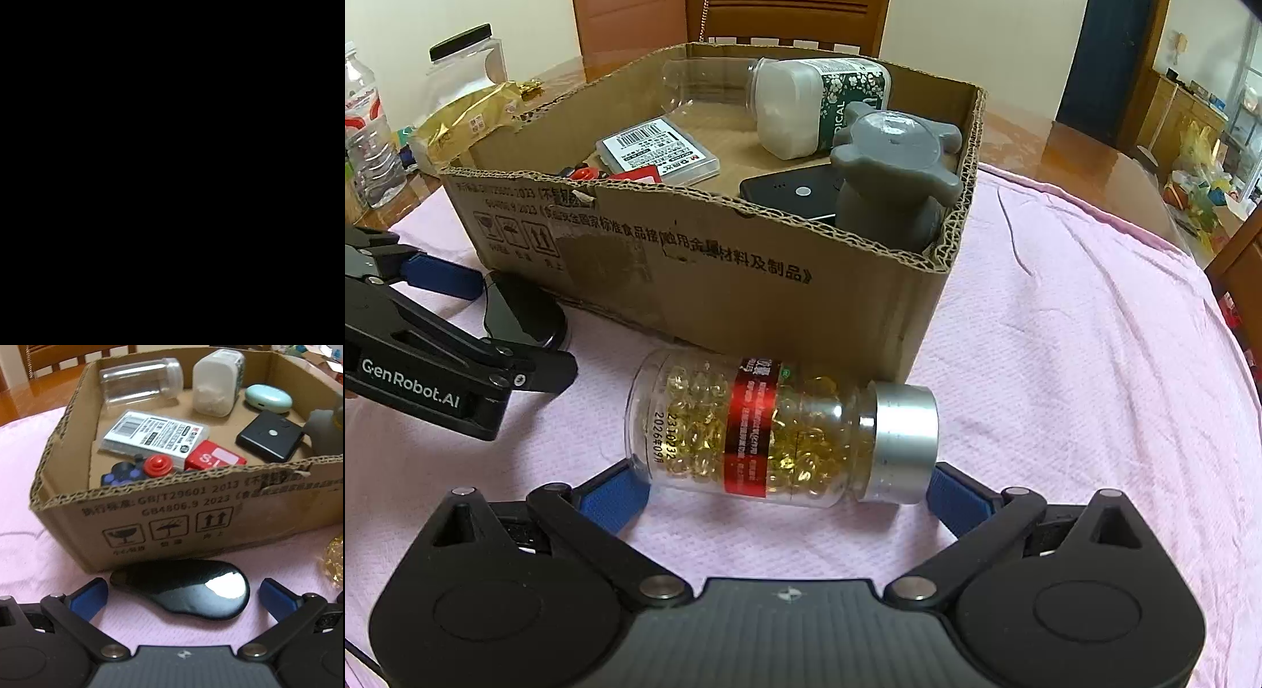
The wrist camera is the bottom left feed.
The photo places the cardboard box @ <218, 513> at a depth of 12.2 centimeters.
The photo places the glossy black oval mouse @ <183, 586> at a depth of 13.9 centimeters.
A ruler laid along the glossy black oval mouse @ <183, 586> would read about 8.7 centimeters.
